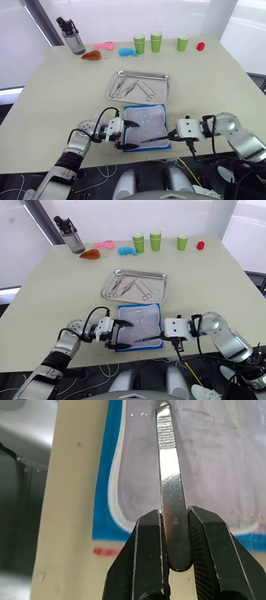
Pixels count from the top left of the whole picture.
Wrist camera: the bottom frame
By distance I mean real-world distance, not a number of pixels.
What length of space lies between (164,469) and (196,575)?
0.054m

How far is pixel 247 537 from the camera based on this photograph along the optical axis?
0.424 feet

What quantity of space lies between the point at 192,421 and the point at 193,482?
40 millimetres

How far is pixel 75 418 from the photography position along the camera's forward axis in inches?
5.87

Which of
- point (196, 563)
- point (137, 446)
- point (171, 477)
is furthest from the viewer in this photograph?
point (137, 446)

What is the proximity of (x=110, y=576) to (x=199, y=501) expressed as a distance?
8.0 centimetres

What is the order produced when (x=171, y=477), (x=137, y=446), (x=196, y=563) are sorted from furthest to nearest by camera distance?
(x=137, y=446) > (x=171, y=477) > (x=196, y=563)

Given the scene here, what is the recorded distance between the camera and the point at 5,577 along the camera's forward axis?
28.9 centimetres

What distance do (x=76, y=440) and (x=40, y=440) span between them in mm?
222

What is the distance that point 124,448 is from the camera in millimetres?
140

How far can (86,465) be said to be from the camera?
0.140 metres

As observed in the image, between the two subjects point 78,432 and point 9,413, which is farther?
point 9,413

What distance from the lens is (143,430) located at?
144 mm

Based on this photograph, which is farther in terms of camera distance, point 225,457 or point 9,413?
point 9,413

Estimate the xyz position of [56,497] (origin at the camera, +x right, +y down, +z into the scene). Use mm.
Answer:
(-40, -1, 134)

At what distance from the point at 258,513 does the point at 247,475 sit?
22 millimetres

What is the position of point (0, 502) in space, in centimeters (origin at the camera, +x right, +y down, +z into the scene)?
(-41.3, 0.7, 80.2)

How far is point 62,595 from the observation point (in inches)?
4.78

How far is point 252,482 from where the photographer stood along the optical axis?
0.454 feet

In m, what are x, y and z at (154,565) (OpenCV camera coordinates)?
(0.006, 0.017, 0.065)

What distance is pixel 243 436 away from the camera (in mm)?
147
